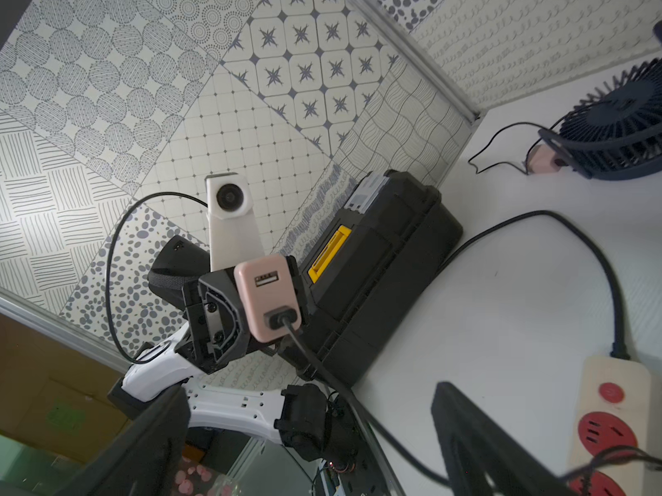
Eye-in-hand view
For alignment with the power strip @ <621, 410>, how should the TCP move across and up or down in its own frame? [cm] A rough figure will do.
Move 27 centimeters to the right and 14 centimeters down.
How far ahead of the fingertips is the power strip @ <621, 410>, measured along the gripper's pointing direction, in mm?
96 millimeters ahead.
